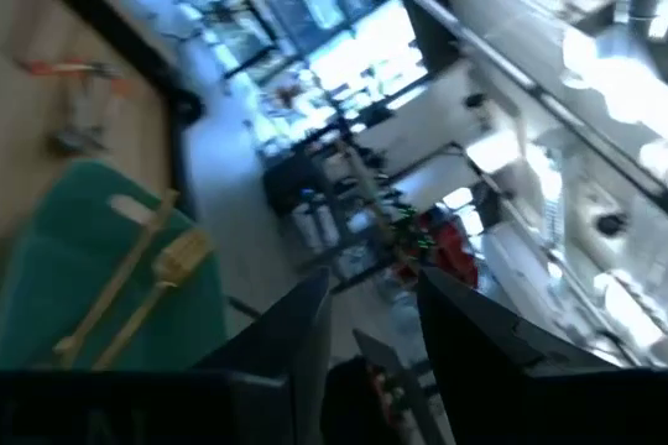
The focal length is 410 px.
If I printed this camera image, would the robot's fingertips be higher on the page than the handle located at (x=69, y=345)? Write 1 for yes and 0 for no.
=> 1.
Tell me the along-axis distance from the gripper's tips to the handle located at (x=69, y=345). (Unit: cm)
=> Estimated 12.0 centimeters.
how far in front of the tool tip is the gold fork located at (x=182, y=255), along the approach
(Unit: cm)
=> About 21.1 centimeters, forward only.
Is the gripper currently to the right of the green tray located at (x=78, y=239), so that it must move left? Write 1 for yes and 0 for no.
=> 1
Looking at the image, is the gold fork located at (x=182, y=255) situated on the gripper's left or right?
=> Left, as far as I can tell.
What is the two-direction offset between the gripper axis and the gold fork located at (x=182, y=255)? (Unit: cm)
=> It's 14.9 centimeters left and 9.0 centimeters down.
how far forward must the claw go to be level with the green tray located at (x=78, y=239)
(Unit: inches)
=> Roughly 7.4 inches.
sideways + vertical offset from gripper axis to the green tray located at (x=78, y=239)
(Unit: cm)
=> Shift 21.8 centimeters left and 6.6 centimeters down.
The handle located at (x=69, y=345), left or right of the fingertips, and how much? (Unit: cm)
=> 19.1 centimeters left or so.
